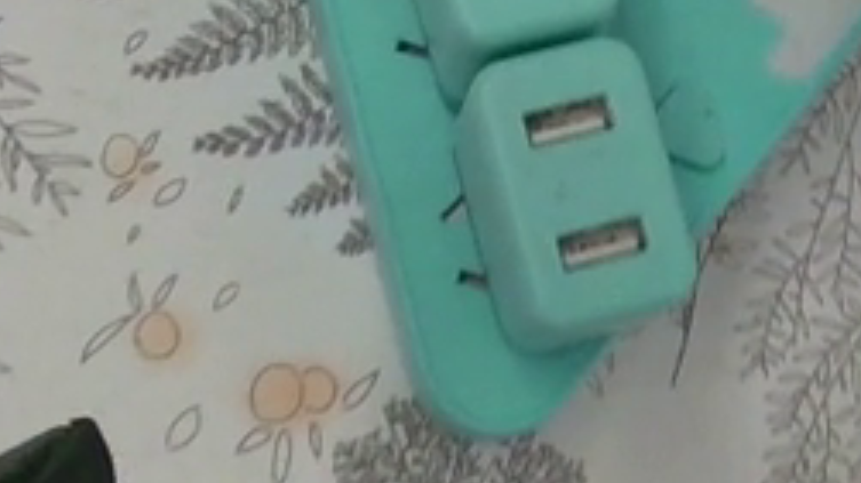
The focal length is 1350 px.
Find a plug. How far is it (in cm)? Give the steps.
Location: (571, 193)
Edges: (533, 51), (608, 333)
Span in pixels = √((608 − 533)² + (333 − 51)²) = 292 px
Real span ≈ 4.1 cm
Depth = focal length × real span ÷ span in pixels = 1350 × 4.1 ÷ 292 = 19.0 cm
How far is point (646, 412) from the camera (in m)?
0.273
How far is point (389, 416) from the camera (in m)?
0.258
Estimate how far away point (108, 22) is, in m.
0.253
